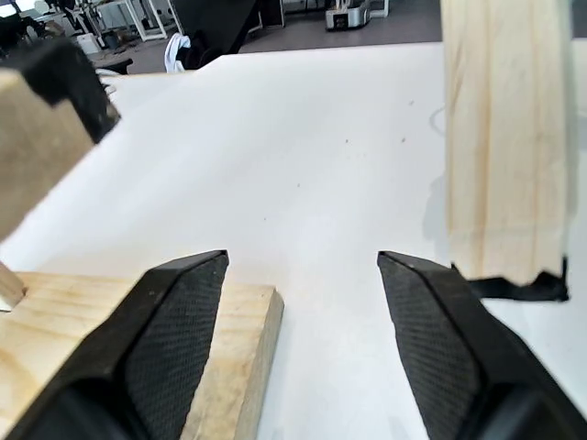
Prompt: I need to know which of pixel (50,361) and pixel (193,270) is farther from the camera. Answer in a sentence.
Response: Out of pixel (50,361) and pixel (193,270), the one further from the camera is pixel (50,361).

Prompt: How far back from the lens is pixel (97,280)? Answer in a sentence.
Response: The depth of pixel (97,280) is 7.3 inches.

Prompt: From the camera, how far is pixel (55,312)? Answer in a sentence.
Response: In this image, the depth of pixel (55,312) is roughly 6.8 inches.

